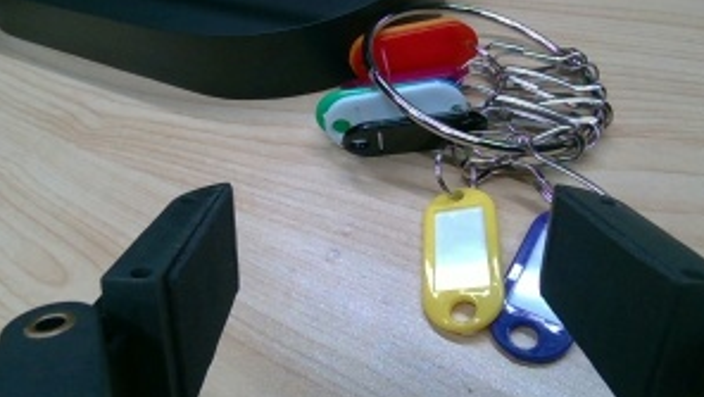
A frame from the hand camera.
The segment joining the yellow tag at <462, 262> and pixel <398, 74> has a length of 8.8 cm.
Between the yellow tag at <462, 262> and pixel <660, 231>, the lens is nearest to pixel <660, 231>.
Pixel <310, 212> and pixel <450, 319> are 5.9 cm apart.
